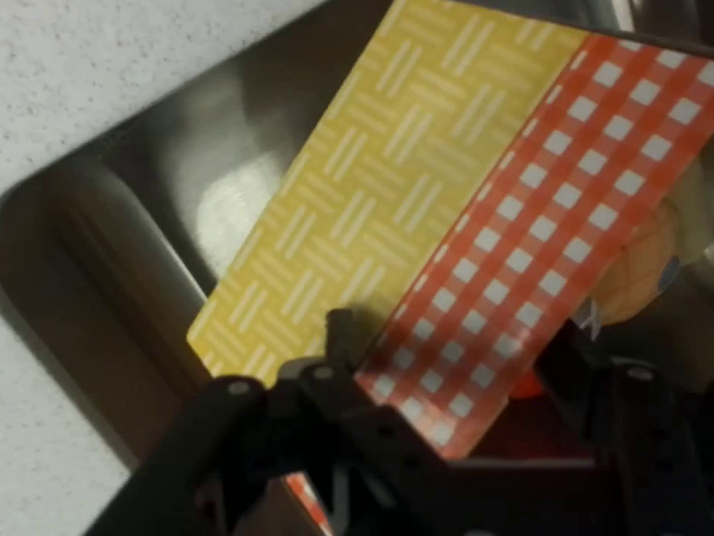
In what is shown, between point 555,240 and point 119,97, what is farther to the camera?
point 119,97

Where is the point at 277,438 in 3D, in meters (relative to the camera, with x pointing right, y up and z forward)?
(-0.017, -0.036, 0.115)

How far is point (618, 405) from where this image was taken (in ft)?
0.35

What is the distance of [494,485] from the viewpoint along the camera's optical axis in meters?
0.09

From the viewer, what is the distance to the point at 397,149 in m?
0.17

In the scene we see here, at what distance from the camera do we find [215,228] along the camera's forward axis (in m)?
0.33

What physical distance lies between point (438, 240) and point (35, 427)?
0.22 meters

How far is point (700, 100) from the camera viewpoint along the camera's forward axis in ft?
0.45

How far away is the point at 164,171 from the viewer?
1.044 ft

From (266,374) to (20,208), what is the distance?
0.16 metres

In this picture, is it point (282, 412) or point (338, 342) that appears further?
point (338, 342)

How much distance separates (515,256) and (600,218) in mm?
23

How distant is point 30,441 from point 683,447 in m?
0.28

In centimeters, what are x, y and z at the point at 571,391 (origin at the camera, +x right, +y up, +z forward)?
(5.6, -3.2, 14.4)

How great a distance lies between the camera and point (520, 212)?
152mm

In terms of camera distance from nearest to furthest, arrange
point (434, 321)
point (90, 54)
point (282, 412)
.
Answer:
1. point (282, 412)
2. point (434, 321)
3. point (90, 54)

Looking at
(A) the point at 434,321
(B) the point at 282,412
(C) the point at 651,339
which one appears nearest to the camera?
(B) the point at 282,412

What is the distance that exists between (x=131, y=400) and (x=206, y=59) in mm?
193

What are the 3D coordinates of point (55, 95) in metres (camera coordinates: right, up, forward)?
(-0.120, 0.068, 0.214)

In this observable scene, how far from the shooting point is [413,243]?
0.544 ft

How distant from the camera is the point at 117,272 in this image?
345 mm

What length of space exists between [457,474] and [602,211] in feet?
0.29

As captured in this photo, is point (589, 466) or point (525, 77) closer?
point (589, 466)
